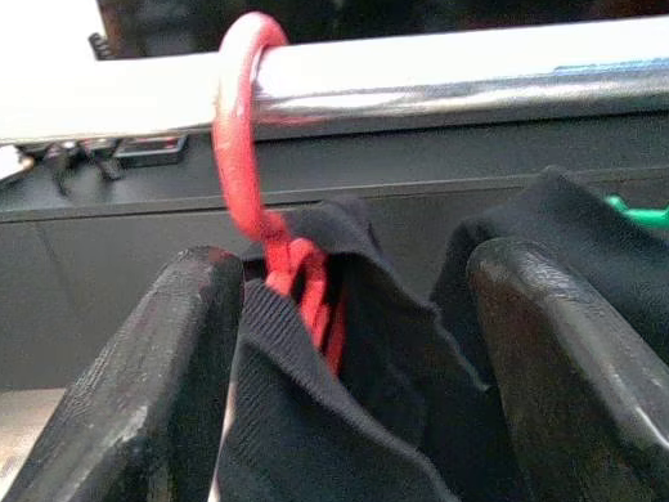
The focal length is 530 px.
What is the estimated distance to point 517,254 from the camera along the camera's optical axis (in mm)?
88

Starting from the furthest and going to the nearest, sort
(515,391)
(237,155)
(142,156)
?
(142,156) → (237,155) → (515,391)

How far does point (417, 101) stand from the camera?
5.44 inches

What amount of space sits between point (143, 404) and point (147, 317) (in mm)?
15

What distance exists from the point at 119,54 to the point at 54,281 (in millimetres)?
367

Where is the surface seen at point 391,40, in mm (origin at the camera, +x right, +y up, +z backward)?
(15, 55, -134)

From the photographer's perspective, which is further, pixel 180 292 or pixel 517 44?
pixel 517 44

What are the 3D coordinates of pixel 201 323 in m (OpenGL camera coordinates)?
(-0.018, -0.010, -0.070)

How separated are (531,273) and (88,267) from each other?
73.2 cm

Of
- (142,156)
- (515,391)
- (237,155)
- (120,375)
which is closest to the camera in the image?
(120,375)

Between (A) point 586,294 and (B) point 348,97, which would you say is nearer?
(A) point 586,294

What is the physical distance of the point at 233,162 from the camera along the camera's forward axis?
128 millimetres

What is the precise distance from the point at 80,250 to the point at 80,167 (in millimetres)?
136

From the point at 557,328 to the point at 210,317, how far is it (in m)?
0.047

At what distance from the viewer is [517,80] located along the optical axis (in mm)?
135

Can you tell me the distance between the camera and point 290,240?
0.146 metres

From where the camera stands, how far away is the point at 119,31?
785mm

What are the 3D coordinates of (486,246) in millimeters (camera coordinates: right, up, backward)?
(28, 1, -98)

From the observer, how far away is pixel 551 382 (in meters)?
0.071

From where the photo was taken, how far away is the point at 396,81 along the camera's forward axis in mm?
135

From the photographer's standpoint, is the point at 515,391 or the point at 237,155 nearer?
the point at 515,391

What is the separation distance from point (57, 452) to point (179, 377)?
15mm

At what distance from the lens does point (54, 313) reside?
2.485ft
